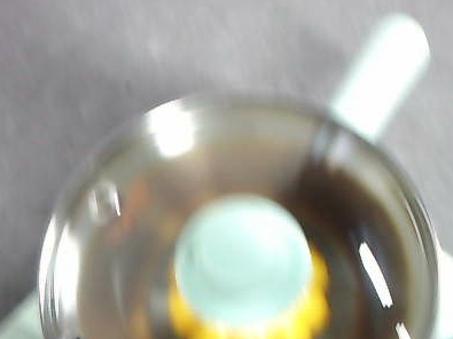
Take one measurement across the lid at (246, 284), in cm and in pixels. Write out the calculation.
Actual size ≈ 15.6 cm
Endpoints: (39, 284), (435, 284)
Apparent size = 435 − 39 = 396 px
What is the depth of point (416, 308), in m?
0.21
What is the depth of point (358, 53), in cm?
39.8
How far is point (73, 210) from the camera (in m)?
0.21
